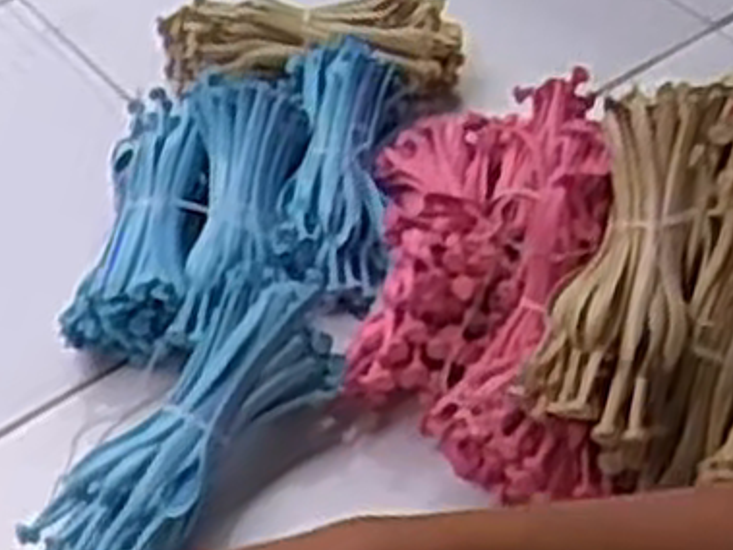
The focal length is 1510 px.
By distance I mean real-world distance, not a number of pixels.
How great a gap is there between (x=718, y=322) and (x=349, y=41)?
0.38m

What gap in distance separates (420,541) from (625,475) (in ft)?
1.44

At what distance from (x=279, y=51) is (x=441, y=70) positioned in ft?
0.38

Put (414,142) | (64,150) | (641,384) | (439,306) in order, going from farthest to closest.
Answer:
1. (64,150)
2. (414,142)
3. (439,306)
4. (641,384)

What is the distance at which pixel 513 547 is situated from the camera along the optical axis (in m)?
0.36

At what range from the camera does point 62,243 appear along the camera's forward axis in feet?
4.33

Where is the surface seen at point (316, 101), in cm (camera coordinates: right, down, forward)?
(-3.4, -11.7, 101.3)

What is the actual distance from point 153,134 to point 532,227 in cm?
28.2

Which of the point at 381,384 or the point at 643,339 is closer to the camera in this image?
the point at 643,339

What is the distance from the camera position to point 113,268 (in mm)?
897

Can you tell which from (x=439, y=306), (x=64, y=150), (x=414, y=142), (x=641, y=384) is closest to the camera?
(x=641, y=384)

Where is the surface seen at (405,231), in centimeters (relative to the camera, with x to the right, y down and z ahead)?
(2.2, -2.5, 85.8)

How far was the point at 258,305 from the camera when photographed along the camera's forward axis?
852 millimetres

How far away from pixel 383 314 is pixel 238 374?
3.85 inches

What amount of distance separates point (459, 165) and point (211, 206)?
0.530 ft

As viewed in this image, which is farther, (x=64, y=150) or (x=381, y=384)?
(x=64, y=150)

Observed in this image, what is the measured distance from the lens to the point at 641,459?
0.77 m

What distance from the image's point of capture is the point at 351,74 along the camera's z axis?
99.7 cm

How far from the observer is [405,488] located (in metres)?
0.91

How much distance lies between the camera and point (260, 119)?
3.212 feet

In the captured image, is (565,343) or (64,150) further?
(64,150)

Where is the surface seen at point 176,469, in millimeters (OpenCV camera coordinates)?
(-101, 104, 818)

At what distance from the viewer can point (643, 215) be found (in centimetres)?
78.1
